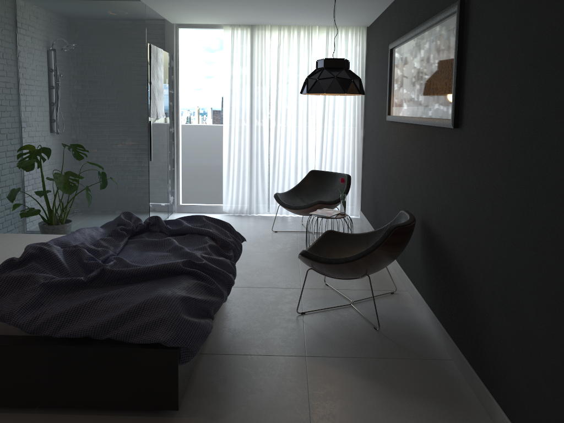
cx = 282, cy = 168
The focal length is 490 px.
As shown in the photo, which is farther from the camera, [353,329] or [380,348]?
[353,329]

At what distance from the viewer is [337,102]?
6.37 m

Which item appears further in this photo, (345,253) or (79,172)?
(79,172)

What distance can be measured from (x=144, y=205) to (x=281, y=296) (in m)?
2.33

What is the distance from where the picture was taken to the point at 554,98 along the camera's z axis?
181cm

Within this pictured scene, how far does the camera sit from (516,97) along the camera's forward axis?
2.11m

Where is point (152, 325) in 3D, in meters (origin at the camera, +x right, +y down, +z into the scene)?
(-0.60, 0.72, 2.24)

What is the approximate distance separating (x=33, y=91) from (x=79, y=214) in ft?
4.66

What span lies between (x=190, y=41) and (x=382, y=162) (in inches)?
121

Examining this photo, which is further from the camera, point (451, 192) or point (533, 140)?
point (451, 192)

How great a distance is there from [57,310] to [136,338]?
42cm

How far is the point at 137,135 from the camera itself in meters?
5.30

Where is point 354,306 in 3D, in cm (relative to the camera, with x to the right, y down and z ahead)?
(53, 101, 357)

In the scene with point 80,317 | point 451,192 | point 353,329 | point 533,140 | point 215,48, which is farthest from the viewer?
point 215,48

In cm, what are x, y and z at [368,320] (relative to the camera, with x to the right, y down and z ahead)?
(59, 104, 330)

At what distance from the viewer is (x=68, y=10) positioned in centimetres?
515

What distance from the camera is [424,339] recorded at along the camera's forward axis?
10.1 ft

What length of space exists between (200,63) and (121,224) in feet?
11.5

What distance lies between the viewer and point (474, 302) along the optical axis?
2.54 meters

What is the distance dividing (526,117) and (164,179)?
4754 mm

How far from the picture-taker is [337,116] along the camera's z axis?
636 centimetres

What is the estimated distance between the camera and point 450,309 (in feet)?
9.52

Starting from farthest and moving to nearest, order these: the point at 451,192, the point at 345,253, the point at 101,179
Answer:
the point at 101,179, the point at 345,253, the point at 451,192
